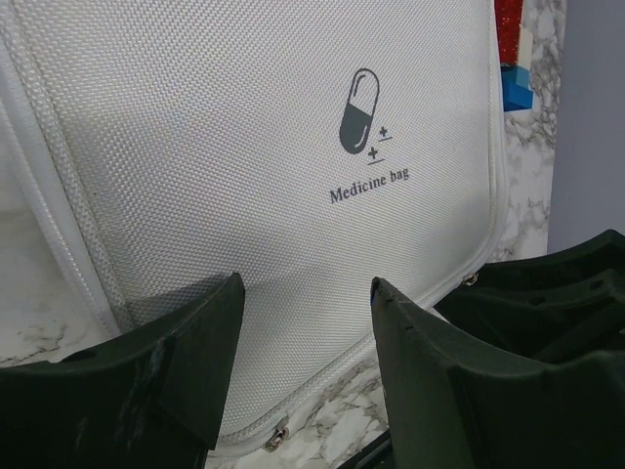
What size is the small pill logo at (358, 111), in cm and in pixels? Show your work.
Physical size ≈ 4.0 cm
Endpoints: (349, 153), (369, 70)
Apparent size = √((369 − 349)² + (153 − 70)²) = 85 px
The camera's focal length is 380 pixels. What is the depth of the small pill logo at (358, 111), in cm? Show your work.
Depth = focal length × physical size / apparent size = 380 × 4.0 / 85 = 17.9 cm
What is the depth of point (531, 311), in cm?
23.1
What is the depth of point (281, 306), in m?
0.165
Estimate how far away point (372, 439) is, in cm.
37.2
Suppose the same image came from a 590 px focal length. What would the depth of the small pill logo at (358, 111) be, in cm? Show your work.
Depth = focal length × physical size / apparent size = 590 × 4.0 / 85 = 27.8 cm
